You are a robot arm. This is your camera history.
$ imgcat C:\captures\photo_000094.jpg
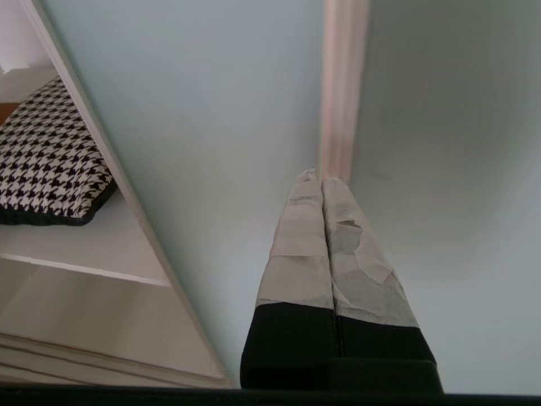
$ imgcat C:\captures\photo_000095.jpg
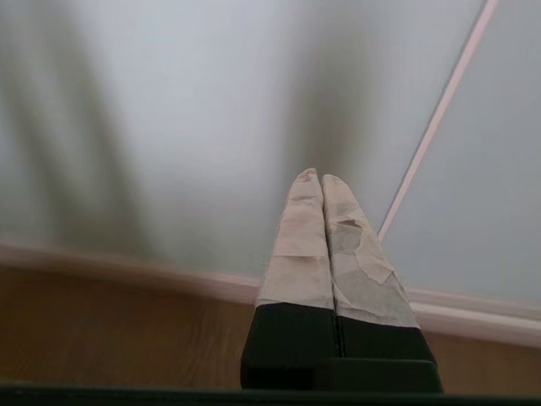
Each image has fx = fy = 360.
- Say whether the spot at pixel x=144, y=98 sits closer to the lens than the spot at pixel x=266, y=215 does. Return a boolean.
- true
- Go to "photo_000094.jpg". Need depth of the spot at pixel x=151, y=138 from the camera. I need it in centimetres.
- 25.6 centimeters from the camera.
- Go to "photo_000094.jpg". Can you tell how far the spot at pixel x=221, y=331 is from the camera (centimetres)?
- Depth: 48.8 centimeters.
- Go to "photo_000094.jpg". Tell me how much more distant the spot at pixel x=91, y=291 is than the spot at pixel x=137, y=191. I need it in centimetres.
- About 70.5 centimeters.
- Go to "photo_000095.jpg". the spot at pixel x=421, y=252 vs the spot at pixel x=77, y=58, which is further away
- the spot at pixel x=421, y=252
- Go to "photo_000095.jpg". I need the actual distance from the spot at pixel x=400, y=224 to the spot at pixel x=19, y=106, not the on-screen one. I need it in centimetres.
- 61.9 centimeters
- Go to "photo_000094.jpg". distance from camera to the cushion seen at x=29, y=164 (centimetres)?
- The depth is 55.8 centimeters.
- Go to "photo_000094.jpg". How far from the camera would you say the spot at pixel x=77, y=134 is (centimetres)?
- Close to 58.5 centimeters.
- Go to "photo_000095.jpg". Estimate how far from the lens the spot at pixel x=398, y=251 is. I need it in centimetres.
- Around 66.8 centimeters.
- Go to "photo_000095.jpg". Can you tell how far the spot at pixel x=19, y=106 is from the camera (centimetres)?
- I'd estimate 53.3 centimeters.
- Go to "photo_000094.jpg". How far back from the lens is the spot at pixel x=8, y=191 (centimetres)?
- It's 54.9 centimeters away.
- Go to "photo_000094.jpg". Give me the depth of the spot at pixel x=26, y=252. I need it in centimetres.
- About 57.4 centimeters from the camera.
